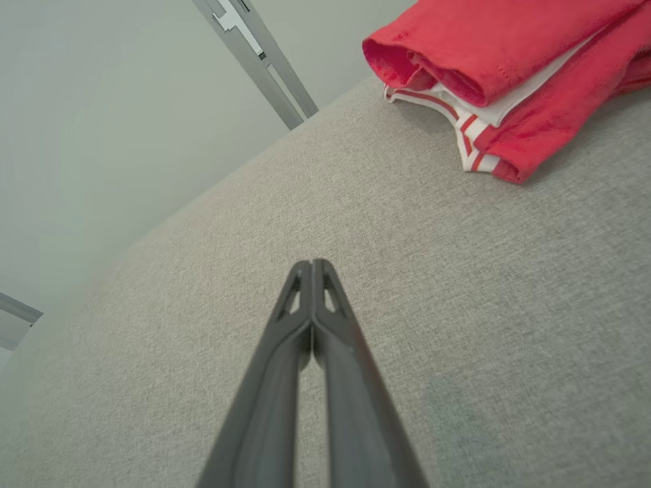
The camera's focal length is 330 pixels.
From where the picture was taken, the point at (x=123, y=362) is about 28.2 centimetres away.
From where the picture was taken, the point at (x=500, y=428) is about 13.4 centimetres away.
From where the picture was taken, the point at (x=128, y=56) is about 59.0 centimetres away.
